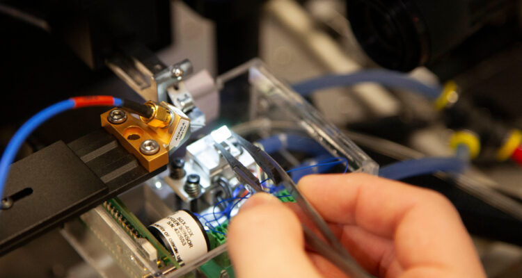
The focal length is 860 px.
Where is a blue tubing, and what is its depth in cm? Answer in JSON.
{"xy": [422, 167], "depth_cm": 33.9}
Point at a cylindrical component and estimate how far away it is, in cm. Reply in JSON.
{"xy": [182, 236], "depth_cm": 28.2}
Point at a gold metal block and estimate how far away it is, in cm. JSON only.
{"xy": [136, 139], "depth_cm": 28.2}
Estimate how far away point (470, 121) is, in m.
0.404
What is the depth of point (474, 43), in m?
0.474
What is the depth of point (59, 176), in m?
0.270
